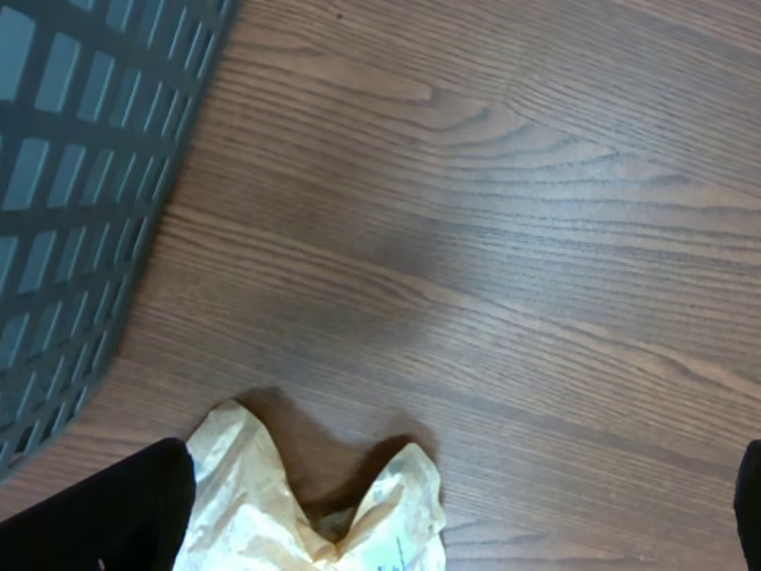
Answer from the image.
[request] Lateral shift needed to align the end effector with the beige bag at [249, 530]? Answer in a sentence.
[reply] Taken left-right from the claw, the beige bag at [249, 530] is located 126 mm left.
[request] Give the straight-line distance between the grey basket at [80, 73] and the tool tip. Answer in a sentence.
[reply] From the end effector fingertips to the grey basket at [80, 73] it is 195 mm.
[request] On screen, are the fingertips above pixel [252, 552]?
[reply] Yes.
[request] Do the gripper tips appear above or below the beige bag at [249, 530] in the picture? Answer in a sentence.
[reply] The gripper tips appear above the beige bag at [249, 530] in the picture.
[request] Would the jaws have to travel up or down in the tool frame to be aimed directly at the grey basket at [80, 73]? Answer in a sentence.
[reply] In the gripper's frame, the vertical direction toward the grey basket at [80, 73] is up.
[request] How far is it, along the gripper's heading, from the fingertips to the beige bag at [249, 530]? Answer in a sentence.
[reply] Along the tool axis, the beige bag at [249, 530] sits beyond the tool tip by 144 mm.
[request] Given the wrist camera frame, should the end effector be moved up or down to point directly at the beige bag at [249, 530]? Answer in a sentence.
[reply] Seen from the hand camera, aiming at the beige bag at [249, 530] calls for a shift down.
